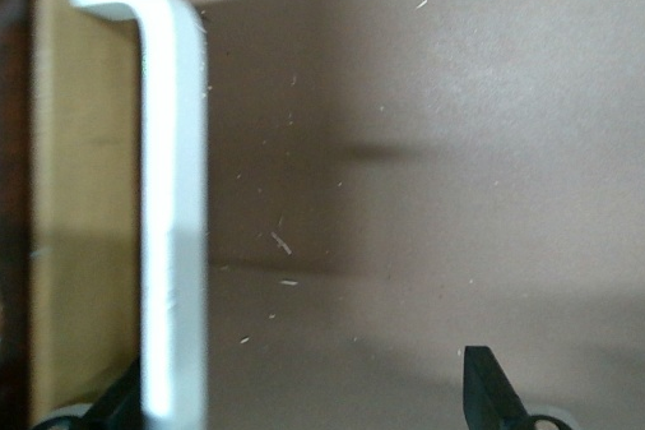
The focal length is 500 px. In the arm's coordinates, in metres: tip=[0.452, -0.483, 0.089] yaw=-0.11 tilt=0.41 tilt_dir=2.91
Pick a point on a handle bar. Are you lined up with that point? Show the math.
Handle bar: pixel (173, 221)
Where the gripper would land: (405, 288)
Offset right in the picture ≈ -0.007 m
Offset up in the picture ≈ 0.054 m
Picture right, in the arm's axes = (cos(yaw), sin(yaw)) = (cos(-0.11), sin(-0.11)) = (0.994, -0.110)
Picture up, in the arm's axes = (-sin(yaw), cos(yaw)) = (0.110, 0.994)
Move = offset right × picture right + offset up × picture up = -0.007 × (0.994, -0.110) + 0.054 × (0.110, 0.994) = (-0.001, 0.054) m
Target = tip + move = (0.452, -0.483) + (-0.001, 0.054) = (0.451, -0.429) m
Length of the move = √((-0.001)² + 0.054²) = 0.054 m
Lined up (within 0.02 m)? 0.054 ≥ 0.02, so no
